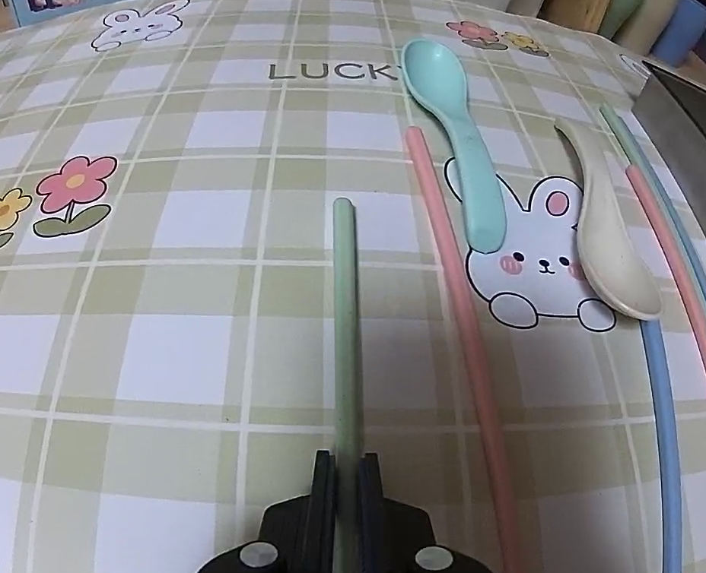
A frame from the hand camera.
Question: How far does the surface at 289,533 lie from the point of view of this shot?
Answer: 8.2 cm, roughly.

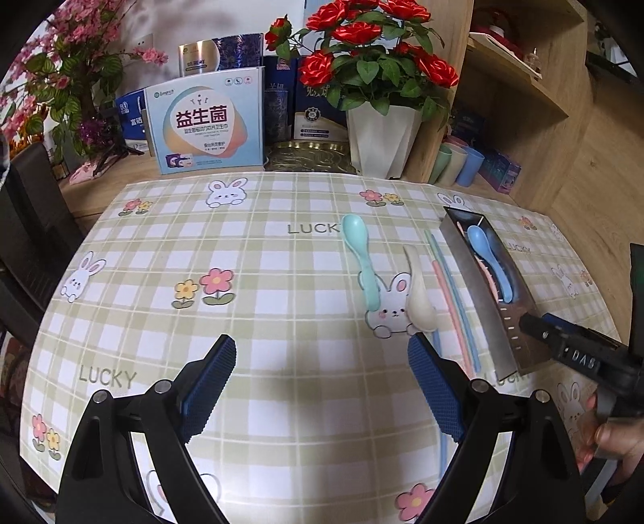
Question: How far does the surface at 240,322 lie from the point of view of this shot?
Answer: 24.6 cm, roughly.

